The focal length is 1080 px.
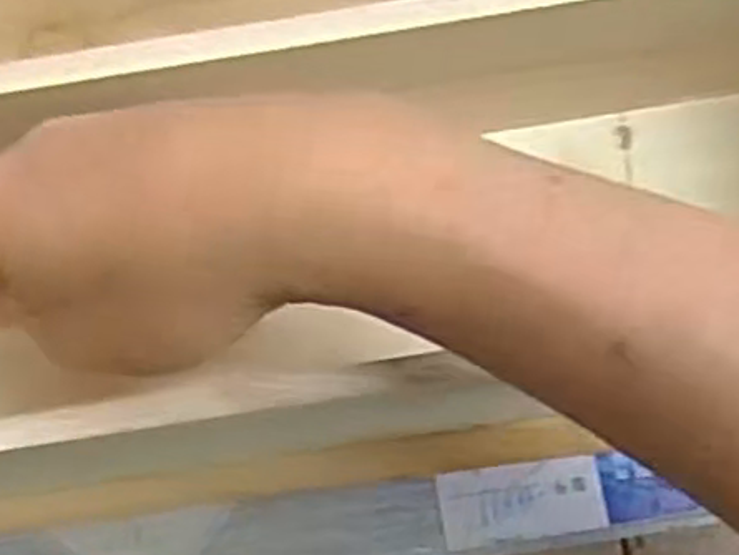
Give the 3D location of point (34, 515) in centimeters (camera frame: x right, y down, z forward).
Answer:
(-11.2, 7.9, 34.0)

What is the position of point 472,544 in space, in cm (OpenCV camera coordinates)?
(3.2, 8.8, 36.0)

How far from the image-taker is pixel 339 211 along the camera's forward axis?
0.200 metres

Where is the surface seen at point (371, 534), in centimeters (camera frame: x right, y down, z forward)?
(-0.1, 8.5, 35.5)

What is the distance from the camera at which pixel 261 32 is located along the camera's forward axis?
282mm

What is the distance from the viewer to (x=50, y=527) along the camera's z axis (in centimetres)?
34.1

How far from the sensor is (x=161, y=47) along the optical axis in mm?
278

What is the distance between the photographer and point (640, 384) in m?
0.203

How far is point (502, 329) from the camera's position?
8.15 inches

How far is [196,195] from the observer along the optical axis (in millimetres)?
208

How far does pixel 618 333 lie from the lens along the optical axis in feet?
0.657

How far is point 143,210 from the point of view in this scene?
21.1 centimetres
